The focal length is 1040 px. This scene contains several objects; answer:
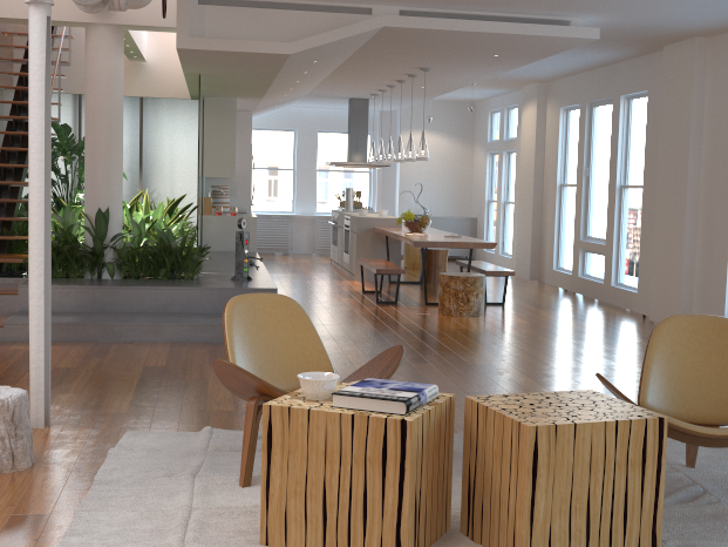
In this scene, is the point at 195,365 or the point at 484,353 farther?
the point at 484,353

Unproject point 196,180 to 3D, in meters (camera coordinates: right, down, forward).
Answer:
(-2.17, -1.21, 13.57)

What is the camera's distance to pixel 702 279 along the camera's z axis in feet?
31.1

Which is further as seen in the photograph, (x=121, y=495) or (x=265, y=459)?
(x=121, y=495)

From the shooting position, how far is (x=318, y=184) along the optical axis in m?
18.3

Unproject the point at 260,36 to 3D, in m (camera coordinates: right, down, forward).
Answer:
(-0.81, -1.87, 8.26)

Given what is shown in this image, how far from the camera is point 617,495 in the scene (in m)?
3.52

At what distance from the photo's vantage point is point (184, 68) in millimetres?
9574

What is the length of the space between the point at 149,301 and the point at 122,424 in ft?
10.9

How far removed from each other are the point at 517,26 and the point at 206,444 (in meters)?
4.84

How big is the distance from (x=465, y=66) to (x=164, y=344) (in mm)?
4685

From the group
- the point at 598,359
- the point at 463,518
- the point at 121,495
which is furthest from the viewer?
the point at 598,359

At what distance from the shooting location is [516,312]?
1063 centimetres

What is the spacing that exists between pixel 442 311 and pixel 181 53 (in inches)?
143

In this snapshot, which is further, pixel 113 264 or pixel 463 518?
pixel 113 264

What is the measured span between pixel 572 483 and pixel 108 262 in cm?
637

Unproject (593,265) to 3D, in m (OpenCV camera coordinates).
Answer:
(2.77, -0.09, 12.44)

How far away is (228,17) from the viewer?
8.21 metres

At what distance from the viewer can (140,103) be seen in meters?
13.4

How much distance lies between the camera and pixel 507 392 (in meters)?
6.52

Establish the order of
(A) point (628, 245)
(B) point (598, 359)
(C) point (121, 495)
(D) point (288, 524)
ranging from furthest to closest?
(A) point (628, 245) > (B) point (598, 359) > (C) point (121, 495) > (D) point (288, 524)

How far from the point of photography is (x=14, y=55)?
13.0 meters

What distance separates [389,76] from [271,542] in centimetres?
920
